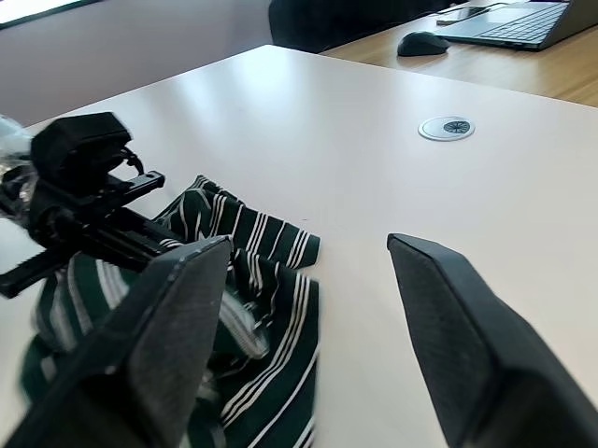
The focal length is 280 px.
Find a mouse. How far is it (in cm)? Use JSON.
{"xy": [422, 42], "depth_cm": 55.3}
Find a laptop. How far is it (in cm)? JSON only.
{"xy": [524, 21], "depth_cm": 57.4}
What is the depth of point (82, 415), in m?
0.05
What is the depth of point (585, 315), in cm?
16.0
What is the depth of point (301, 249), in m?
0.23
